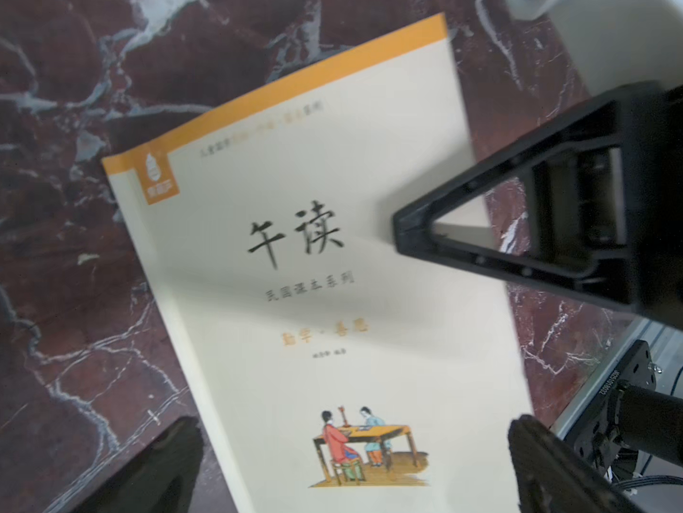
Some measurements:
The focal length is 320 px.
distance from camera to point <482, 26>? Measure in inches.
10.9 in
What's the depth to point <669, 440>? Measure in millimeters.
316 mm
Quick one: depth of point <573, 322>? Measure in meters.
0.347 m
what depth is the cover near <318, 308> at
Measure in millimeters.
144 mm
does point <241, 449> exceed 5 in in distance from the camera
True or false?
true
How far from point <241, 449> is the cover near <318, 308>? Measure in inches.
3.7 in
